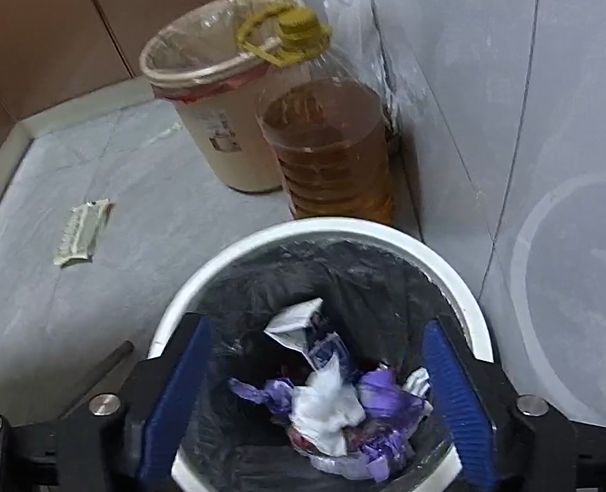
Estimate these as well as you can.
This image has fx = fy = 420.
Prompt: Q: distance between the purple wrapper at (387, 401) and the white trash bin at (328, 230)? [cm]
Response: 16.3 cm

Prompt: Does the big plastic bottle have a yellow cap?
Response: Yes, the bottle has a yellow cap.

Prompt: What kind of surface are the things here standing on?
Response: They are standing on a grey tiled floor beside a wall.

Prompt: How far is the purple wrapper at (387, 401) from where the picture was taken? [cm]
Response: 35.8 cm

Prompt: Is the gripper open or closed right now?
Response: It is open.

